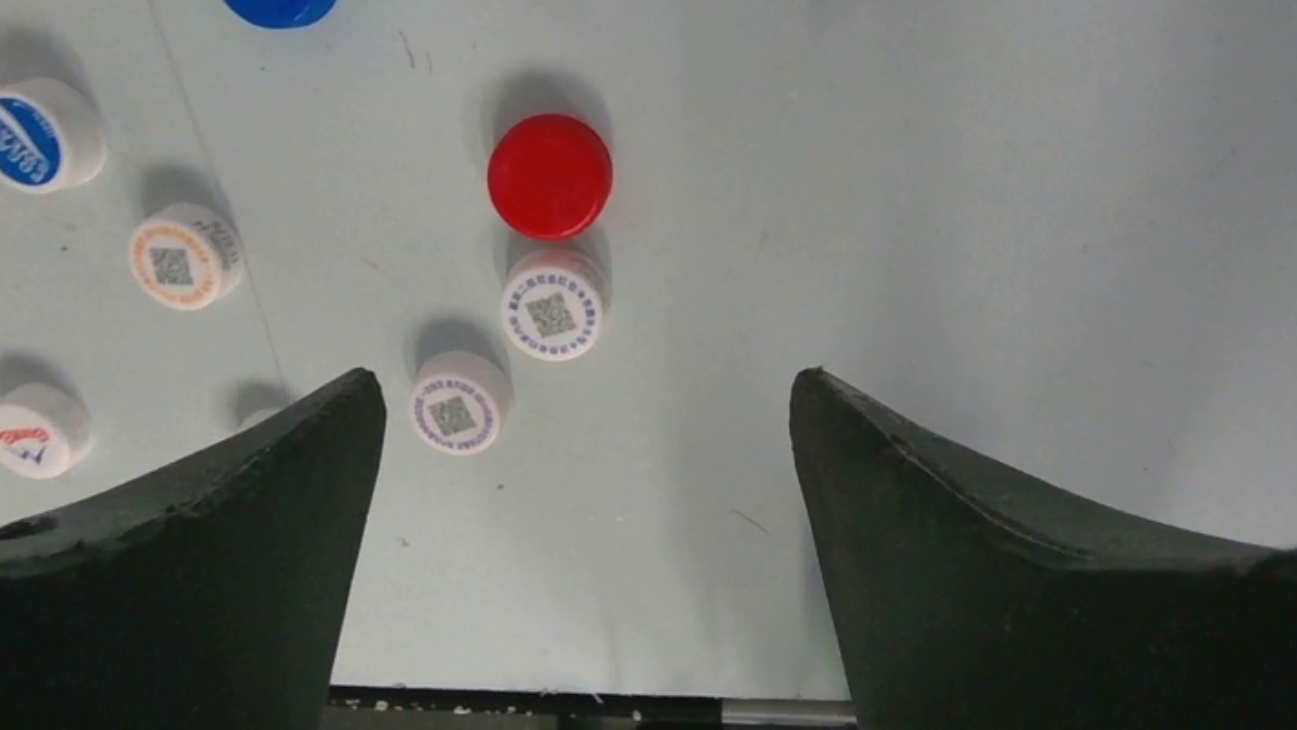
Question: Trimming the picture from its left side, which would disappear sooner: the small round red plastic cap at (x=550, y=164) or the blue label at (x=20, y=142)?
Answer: The blue label.

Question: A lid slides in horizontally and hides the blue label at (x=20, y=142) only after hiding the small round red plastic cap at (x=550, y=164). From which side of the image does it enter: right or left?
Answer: Right.

